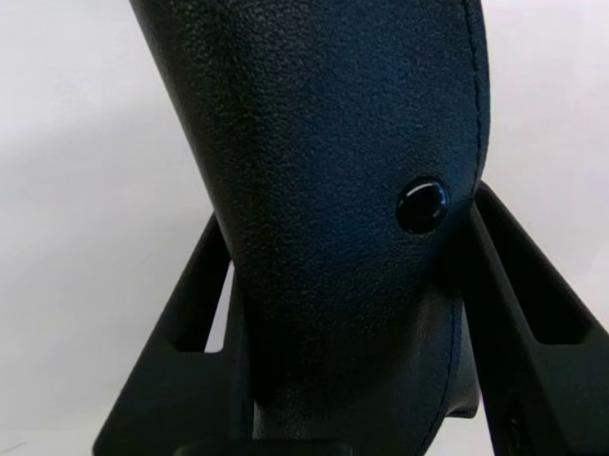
Q1. Between the spot at column 87, row 273 and the small round stud @ column 421, row 203, what's closest to the camera?
A1. The small round stud @ column 421, row 203

Q2. Who's closer to the camera, the spot at column 455, row 128 or the spot at column 526, row 77?
A2. The spot at column 455, row 128

Q3. What is the distance between the camera and the spot at column 175, row 153?
A3. Roughly 21.1 centimetres

Q4. The spot at column 94, row 319 and the small round stud @ column 421, row 203: distance?
A4. Roughly 17.6 centimetres

Q5. what depth is the spot at column 584, row 243 at
A5. Roughly 22.6 centimetres

Q6. Camera-to-spot at column 94, row 319 range?
A6. Roughly 23.0 centimetres

Q7. Please determine how far apart the spot at column 455, row 128 and the spot at column 140, row 387 are.
A7. Roughly 7.0 centimetres

Q8. Checking: how far is the spot at column 140, row 387 from my camera right now?
A8. Roughly 8.2 centimetres

